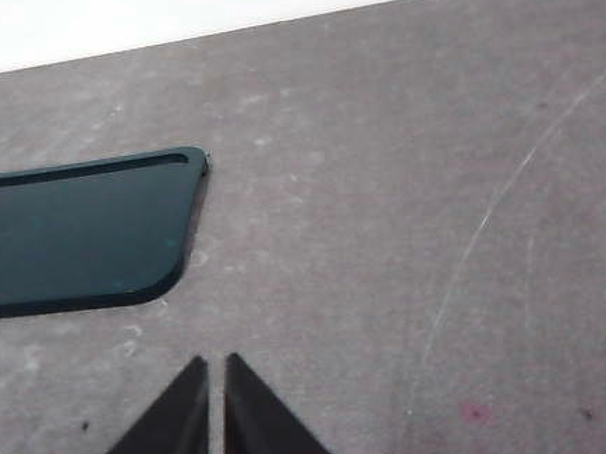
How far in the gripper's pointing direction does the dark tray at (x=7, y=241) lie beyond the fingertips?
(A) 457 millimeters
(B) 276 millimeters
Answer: B
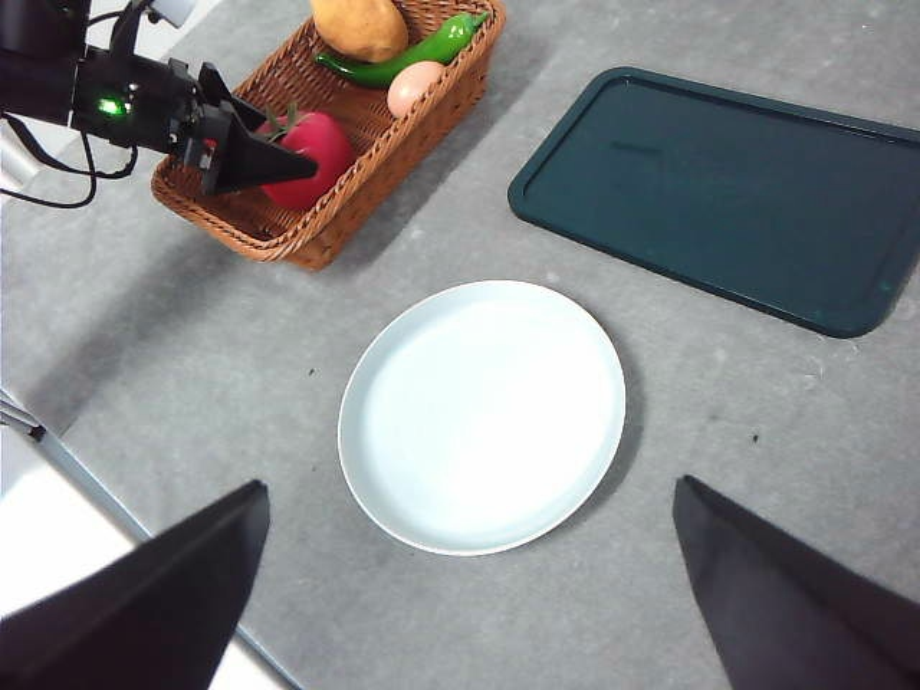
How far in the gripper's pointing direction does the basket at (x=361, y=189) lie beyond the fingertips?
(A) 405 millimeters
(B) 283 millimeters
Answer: A
